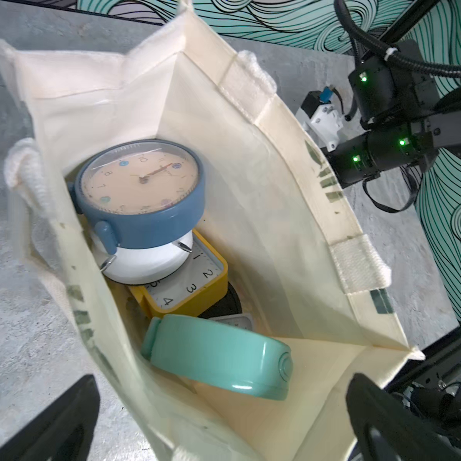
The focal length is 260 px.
Query: how far in front of the tool tip is the blue-rimmed alarm clock @ (137,191), along the approach
[1] 167 mm [2] 293 mm [3] 95 mm
Result: 1
Query: Determine the lateral and vertical displacement of the end effector required to align it with the blue-rimmed alarm clock @ (137,191) in the gripper's own frame.
[1] right 79 mm, up 15 mm [2] left 79 mm, up 15 mm
Result: 2
Query: Which way should I jog the tool to line it up with the yellow square clock @ (196,285), left or right?
[1] right [2] left
Result: 2
